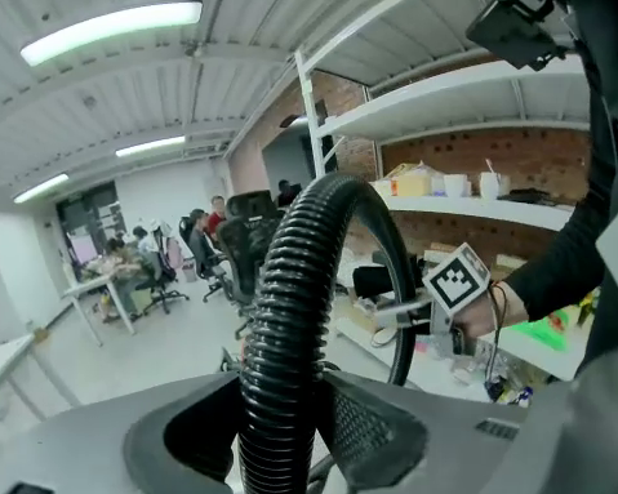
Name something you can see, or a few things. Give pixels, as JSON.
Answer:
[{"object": "hose", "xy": [287, 373]}]

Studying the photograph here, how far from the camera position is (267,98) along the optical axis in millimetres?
2449

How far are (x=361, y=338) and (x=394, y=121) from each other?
1296 mm

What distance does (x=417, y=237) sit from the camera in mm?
1439

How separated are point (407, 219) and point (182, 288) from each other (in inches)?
131.36

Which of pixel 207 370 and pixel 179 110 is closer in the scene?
pixel 207 370

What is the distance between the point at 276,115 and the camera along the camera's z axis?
2572mm

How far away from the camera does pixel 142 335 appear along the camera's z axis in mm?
1566

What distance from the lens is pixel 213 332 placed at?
5.391 feet

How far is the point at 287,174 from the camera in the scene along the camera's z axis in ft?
6.215

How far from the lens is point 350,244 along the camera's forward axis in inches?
81.61

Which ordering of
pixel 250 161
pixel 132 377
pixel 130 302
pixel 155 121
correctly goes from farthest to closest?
1. pixel 250 161
2. pixel 155 121
3. pixel 130 302
4. pixel 132 377

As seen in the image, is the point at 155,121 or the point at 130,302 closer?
the point at 130,302

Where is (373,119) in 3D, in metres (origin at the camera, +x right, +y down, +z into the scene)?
(0.333, -0.639, 0.909)

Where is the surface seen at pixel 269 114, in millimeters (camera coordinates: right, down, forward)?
(-541, -2059, 2726)

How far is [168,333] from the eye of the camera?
1.622m

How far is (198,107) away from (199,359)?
12.203 ft

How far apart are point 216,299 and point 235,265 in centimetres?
135.2
